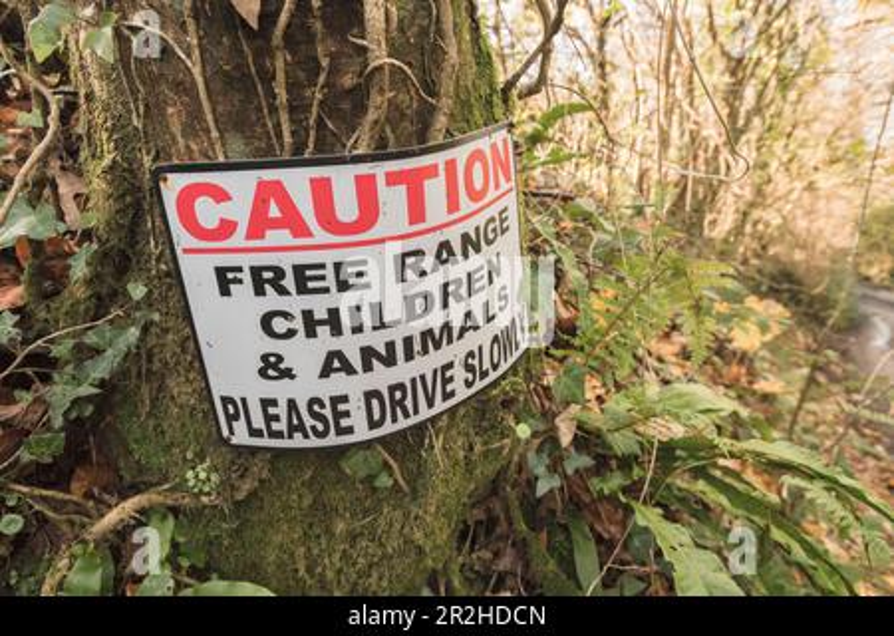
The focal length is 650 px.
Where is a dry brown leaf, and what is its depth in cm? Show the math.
Position in the image: (68, 193)
Edge pixels: (58, 158), (78, 229)
Span in pixels = √((78 − 58)² + (229 − 158)²) = 74 px
Real span ≈ 6.5 cm
Depth = focal length × real span ÷ span in pixels = 650 × 6.5 ÷ 74 = 57.1 cm
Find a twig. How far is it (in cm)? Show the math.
Position in the image: (112, 527)
Edge pixels: (40, 589), (215, 499)
Span in pixels = √((215 − 40)² + (589 − 499)²) = 197 px
Real span ≈ 16.3 cm
Depth = focal length × real span ÷ span in pixels = 650 × 16.3 ÷ 197 = 53.8 cm
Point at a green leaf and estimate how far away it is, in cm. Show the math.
Position in the image: (686, 557)
Edge pixels: (630, 501), (724, 595)
Span in pixels = √((724 − 630)² + (595 − 501)²) = 133 px
Real span ≈ 11.7 cm
Depth = focal length × real span ÷ span in pixels = 650 × 11.7 ÷ 133 = 57.2 cm
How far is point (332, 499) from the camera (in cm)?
56.0
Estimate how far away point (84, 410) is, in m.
0.55
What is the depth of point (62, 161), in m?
0.58
